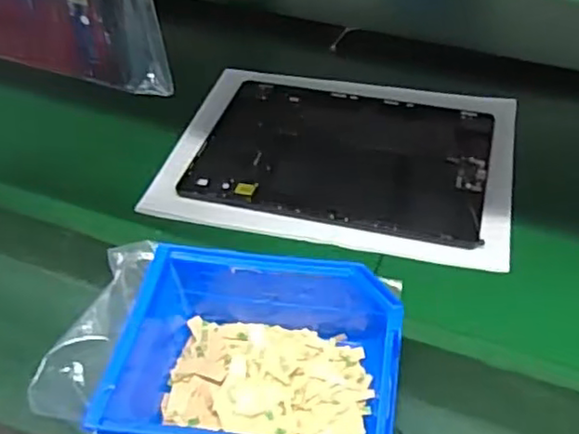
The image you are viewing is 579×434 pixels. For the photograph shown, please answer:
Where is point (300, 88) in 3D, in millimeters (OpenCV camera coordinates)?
(12, -124, 616)

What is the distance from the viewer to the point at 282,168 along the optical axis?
0.54 meters

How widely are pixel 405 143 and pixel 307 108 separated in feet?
0.34

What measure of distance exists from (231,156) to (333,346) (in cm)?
21.9

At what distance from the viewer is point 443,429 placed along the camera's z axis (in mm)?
369

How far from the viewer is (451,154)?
0.54 metres

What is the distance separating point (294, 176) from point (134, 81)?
21.0 cm

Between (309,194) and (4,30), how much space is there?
0.810 feet

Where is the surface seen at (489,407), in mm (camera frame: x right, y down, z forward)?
(117, 110, 377)

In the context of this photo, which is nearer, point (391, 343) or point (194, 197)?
point (391, 343)

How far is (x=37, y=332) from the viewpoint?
0.44m

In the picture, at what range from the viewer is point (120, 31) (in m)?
0.32

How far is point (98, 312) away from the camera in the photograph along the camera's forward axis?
39.0 cm

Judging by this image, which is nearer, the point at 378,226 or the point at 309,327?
the point at 309,327

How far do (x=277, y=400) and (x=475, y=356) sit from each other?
130 millimetres

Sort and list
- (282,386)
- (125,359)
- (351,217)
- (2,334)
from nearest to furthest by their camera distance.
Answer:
(125,359) < (282,386) < (2,334) < (351,217)

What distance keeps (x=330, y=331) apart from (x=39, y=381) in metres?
0.16

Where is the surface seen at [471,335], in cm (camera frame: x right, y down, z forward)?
(11.9, 7.6, 41.8)

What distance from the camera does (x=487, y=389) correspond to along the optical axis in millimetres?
387

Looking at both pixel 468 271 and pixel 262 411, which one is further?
pixel 468 271

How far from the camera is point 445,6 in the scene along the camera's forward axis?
33.91 inches

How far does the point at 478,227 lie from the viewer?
474 millimetres

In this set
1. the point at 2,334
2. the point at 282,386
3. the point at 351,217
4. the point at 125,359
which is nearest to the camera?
the point at 125,359
